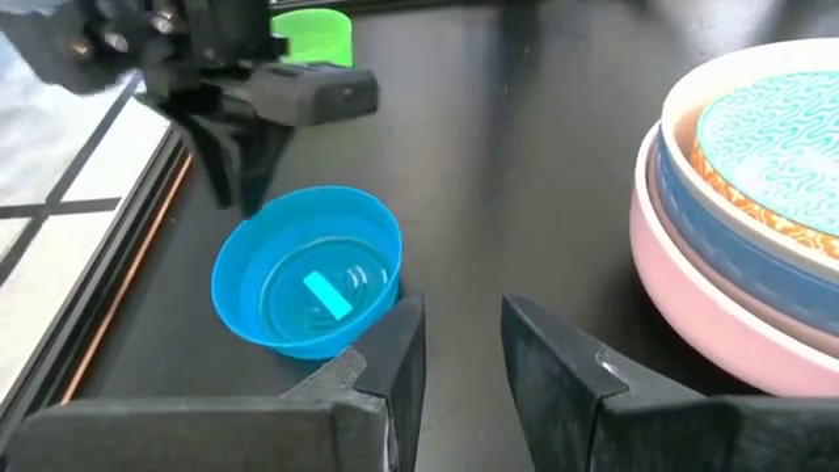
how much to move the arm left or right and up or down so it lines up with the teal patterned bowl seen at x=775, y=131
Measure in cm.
14.0 right, then 3.8 up
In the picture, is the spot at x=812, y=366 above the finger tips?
no
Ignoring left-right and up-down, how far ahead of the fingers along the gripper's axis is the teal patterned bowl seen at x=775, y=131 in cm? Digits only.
8.9
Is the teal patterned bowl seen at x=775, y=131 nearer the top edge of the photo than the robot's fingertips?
yes
